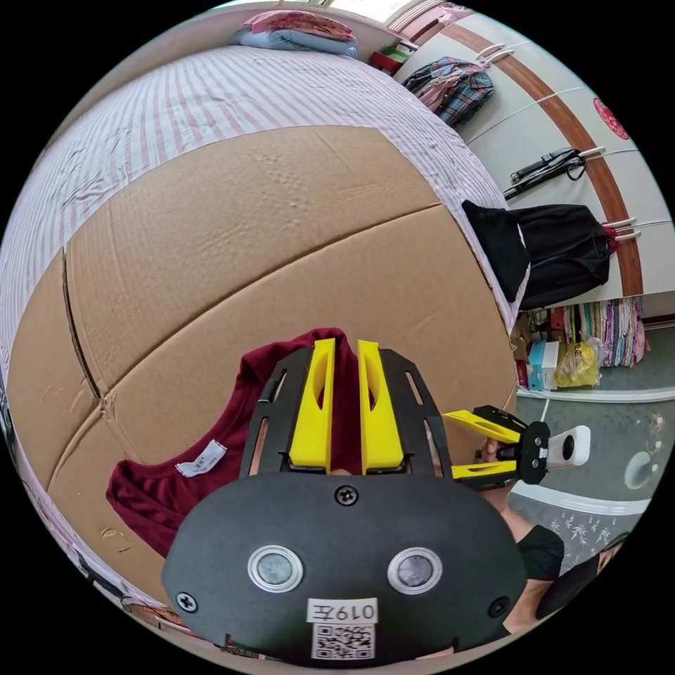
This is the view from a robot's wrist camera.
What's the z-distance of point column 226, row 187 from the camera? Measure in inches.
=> 11.1 in
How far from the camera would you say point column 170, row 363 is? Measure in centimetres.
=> 24.9 cm
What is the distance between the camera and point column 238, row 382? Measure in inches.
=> 11.2 in
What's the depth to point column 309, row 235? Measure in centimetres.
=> 35.3 cm
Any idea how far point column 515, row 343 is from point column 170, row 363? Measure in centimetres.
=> 316.4 cm
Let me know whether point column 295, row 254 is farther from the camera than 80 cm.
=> no
